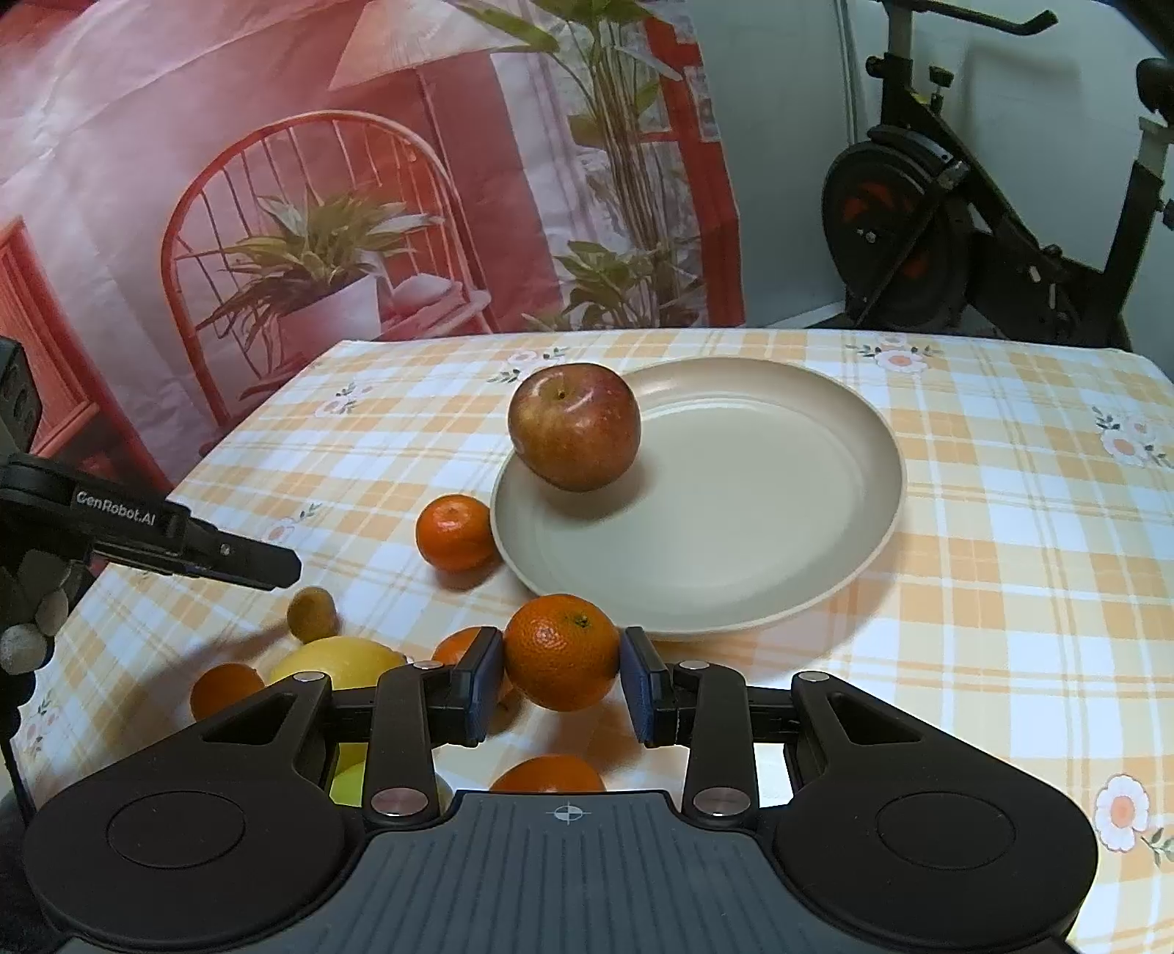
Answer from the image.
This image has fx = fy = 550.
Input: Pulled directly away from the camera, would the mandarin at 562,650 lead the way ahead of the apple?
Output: No.
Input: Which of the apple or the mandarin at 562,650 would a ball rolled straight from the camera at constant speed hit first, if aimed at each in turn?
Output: The mandarin.
